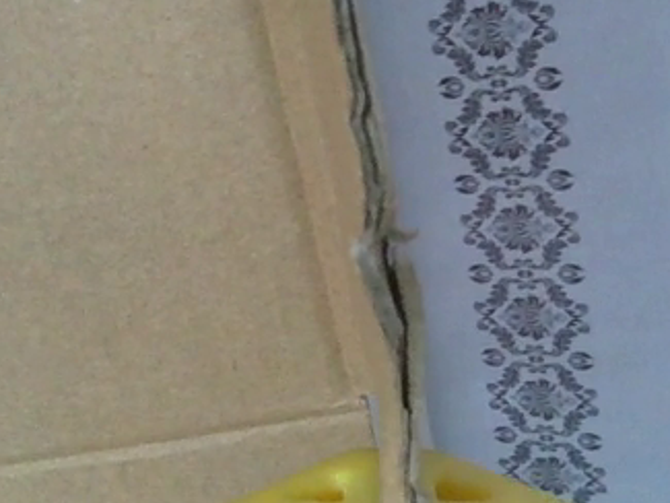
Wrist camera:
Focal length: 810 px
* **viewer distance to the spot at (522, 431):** 21 in
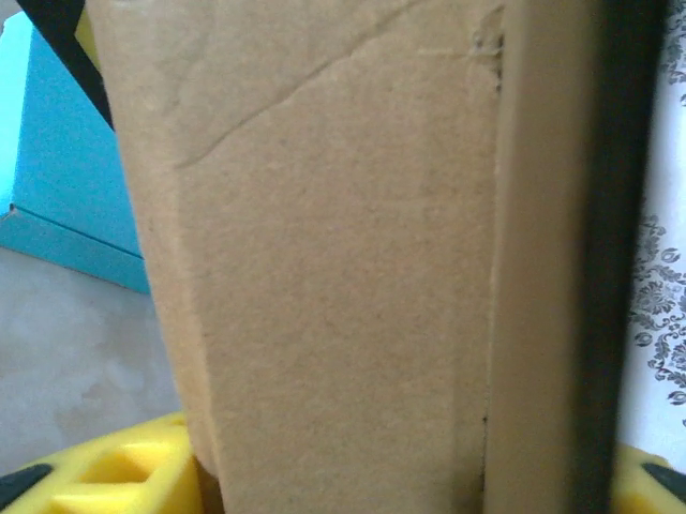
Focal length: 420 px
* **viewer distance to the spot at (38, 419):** 8 in
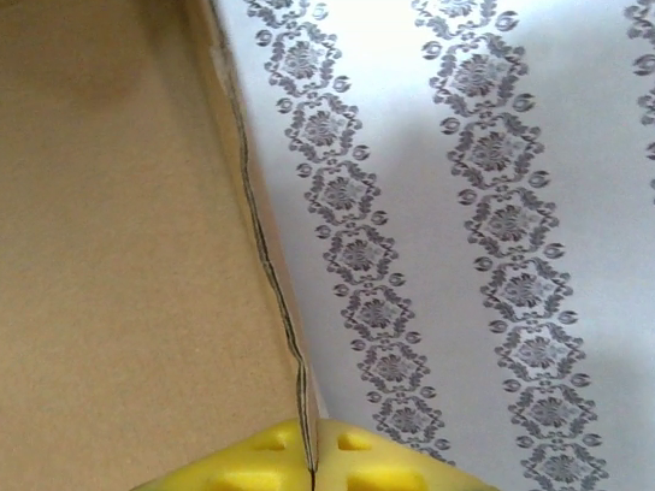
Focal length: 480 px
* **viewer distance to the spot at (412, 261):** 17 in
